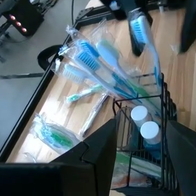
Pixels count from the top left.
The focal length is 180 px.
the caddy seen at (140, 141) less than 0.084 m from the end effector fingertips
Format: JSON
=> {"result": false}
